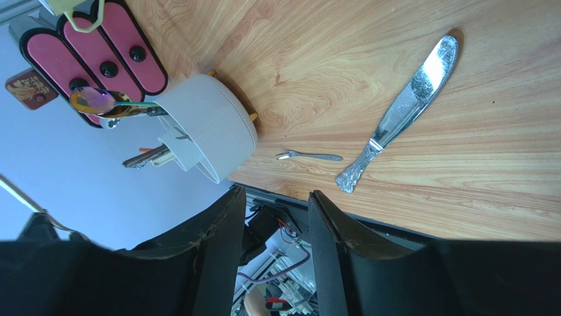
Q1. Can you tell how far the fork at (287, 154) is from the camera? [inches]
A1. about 16 in

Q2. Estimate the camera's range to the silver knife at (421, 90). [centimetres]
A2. about 18 cm

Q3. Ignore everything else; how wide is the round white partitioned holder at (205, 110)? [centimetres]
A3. about 11 cm

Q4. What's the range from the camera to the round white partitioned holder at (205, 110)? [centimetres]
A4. about 35 cm

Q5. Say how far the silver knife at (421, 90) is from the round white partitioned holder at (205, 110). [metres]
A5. about 0.25 m

